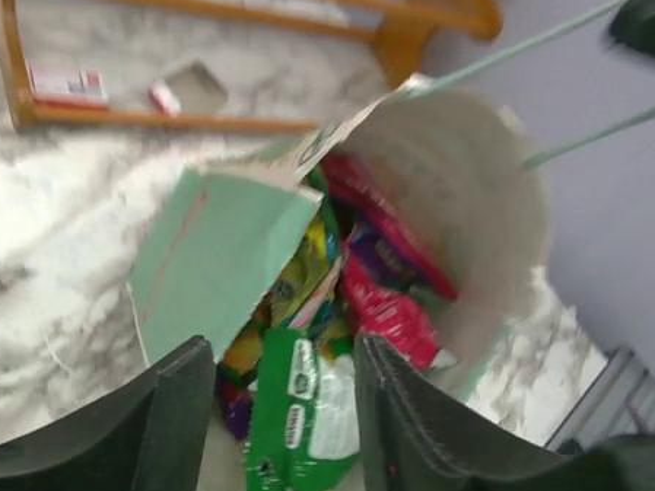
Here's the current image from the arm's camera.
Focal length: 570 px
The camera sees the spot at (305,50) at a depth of 73.7 cm.
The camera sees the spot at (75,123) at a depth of 50.2 cm.
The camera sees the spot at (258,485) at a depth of 29.9 cm.
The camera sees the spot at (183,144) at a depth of 55.5 cm.
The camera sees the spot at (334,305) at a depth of 32.6 cm.
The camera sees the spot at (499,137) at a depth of 26.6 cm.
